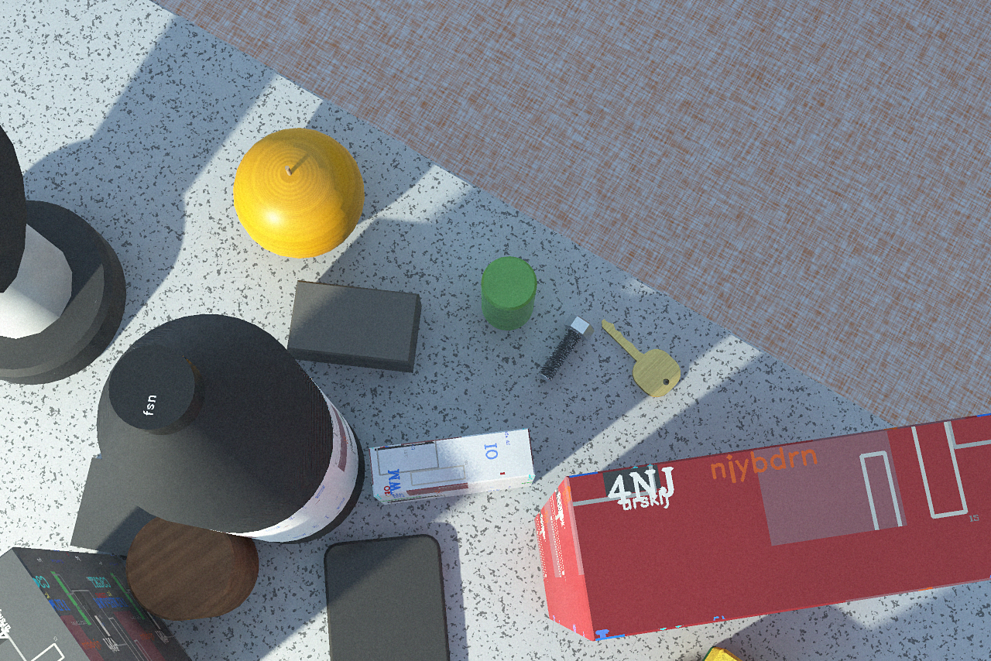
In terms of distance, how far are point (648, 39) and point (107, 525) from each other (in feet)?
3.746

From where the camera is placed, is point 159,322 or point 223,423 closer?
point 223,423

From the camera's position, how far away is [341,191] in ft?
2.279

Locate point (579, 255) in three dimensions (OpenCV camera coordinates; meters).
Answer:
(0.053, -0.047, 0.751)

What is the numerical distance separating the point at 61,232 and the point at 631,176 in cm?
98.9

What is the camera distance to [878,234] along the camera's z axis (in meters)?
1.574

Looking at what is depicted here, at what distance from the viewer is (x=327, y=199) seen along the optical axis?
0.689m

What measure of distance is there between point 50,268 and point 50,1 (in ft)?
0.705

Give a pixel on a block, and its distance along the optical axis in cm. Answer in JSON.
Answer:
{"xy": [354, 326], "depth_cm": 70.6}

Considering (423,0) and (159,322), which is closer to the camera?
(159,322)

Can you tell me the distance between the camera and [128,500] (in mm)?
711

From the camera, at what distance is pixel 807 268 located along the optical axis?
1.564 metres

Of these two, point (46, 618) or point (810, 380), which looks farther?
point (810, 380)

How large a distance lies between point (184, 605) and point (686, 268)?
1042mm

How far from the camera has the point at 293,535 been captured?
64.3 centimetres

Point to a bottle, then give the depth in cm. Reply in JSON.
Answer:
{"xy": [228, 433], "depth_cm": 45.2}

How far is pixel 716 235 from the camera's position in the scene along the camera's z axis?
1572mm

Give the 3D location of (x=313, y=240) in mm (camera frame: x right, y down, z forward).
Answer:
(-106, -53, 698)

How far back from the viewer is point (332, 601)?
2.289 feet
